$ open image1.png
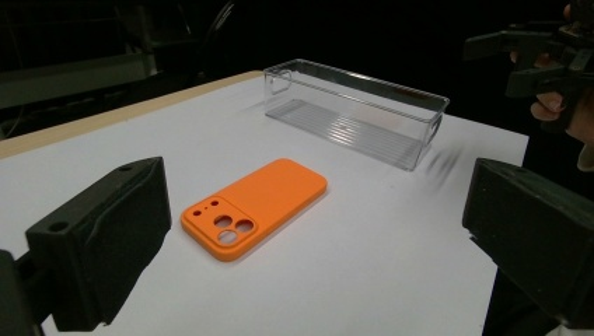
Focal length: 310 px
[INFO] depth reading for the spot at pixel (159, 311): 0.218 meters.
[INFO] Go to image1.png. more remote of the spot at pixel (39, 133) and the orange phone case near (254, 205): The spot at pixel (39, 133).
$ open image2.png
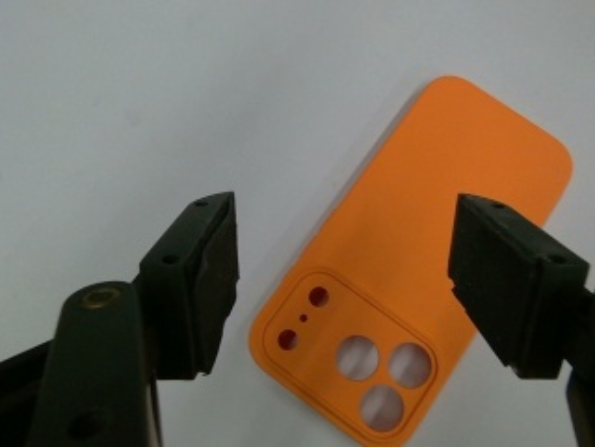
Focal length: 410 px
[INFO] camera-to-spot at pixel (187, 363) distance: 0.077 meters.
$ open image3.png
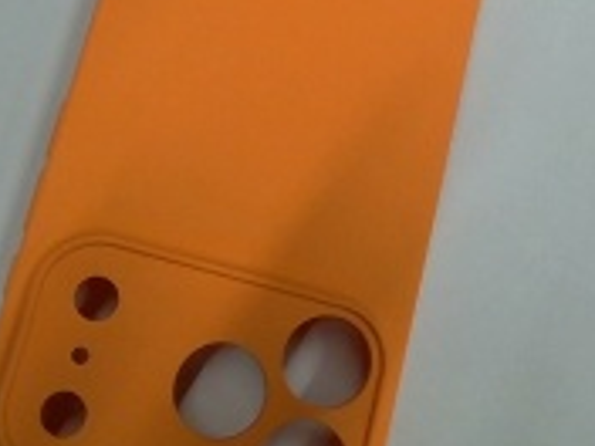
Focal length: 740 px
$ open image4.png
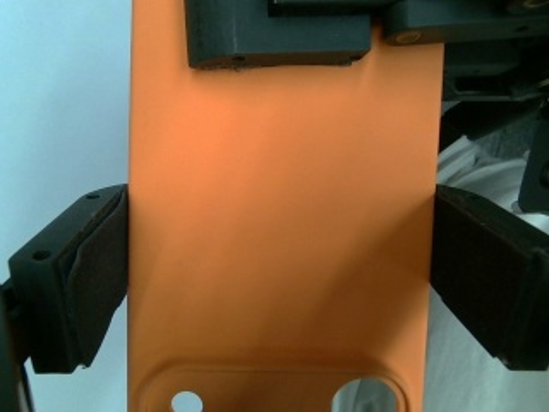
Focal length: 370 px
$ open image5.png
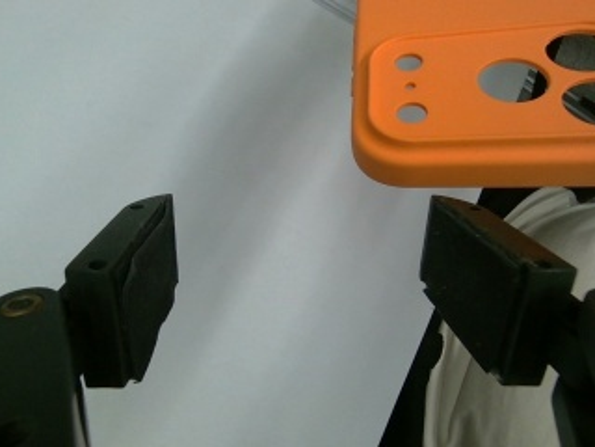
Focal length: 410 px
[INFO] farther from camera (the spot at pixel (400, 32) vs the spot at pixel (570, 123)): The spot at pixel (400, 32).
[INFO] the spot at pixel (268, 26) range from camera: 0.295 meters.
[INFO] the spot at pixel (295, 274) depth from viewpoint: 0.257 meters.
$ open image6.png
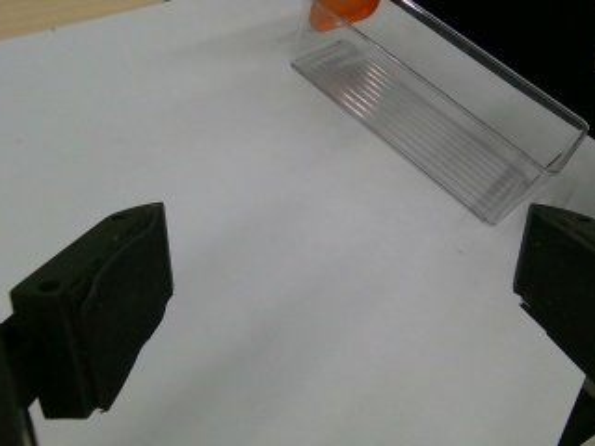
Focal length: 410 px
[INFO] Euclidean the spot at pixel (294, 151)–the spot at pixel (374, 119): 0.096 meters.
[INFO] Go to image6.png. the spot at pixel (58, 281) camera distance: 0.064 meters.
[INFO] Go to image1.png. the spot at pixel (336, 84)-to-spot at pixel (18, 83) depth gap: 0.805 meters.
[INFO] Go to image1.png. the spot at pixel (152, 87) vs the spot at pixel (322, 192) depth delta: 1.338 meters.
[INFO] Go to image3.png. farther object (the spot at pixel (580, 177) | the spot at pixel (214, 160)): The spot at pixel (580, 177).
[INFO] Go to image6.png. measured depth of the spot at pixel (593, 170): 0.424 meters.
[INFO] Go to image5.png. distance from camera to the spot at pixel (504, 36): 0.114 meters.
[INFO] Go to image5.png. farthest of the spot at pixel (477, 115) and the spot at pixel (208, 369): The spot at pixel (208, 369).
